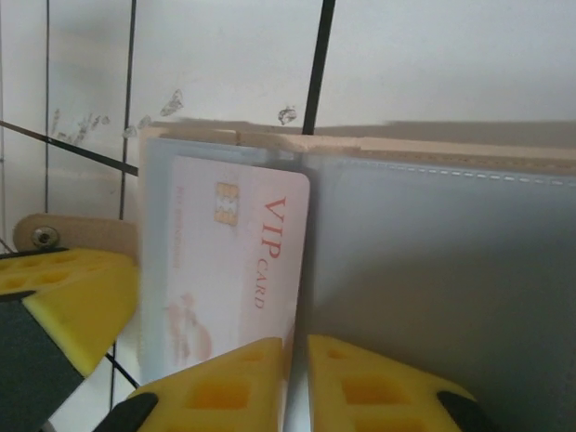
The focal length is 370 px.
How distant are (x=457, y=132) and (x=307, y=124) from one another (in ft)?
0.126

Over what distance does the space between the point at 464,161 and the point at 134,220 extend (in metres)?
0.137

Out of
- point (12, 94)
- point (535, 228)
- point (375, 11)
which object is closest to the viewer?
point (535, 228)

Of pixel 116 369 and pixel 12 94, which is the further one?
pixel 12 94

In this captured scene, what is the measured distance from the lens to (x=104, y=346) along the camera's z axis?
0.130 metres

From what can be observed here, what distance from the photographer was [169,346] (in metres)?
0.134

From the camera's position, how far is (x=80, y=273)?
0.131 m

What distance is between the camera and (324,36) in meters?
0.093

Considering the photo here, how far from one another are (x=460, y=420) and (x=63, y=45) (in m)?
0.242

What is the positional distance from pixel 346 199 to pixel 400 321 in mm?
29

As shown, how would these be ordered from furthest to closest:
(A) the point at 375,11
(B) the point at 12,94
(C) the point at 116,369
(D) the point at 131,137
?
(B) the point at 12,94
(C) the point at 116,369
(D) the point at 131,137
(A) the point at 375,11

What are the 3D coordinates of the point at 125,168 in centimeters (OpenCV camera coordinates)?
(-7.2, -2.1, 16.3)

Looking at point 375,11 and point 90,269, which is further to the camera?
point 90,269

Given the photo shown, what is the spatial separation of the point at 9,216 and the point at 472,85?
1.117 ft

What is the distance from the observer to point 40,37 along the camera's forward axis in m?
0.220

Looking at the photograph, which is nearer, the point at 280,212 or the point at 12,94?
the point at 280,212

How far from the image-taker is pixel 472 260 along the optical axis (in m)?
0.067

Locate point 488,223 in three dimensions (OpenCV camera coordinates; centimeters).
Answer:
(3.6, 0.1, 6.5)

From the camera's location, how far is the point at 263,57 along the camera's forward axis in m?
0.106

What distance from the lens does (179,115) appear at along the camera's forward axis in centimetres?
13.4

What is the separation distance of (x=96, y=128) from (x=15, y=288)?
0.087 m

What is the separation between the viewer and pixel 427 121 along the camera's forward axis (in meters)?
0.078

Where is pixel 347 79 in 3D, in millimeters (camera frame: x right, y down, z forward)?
(15, -33, 89)
